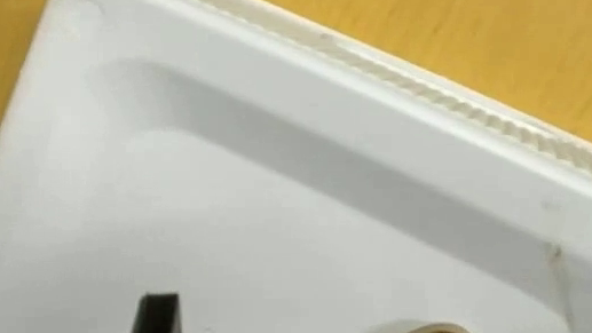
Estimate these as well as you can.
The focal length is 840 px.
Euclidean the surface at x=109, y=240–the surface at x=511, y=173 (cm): 14.3
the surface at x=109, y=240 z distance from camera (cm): 30.3
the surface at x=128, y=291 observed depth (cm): 30.3
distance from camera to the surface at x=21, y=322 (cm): 31.1
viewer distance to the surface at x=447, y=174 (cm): 27.0
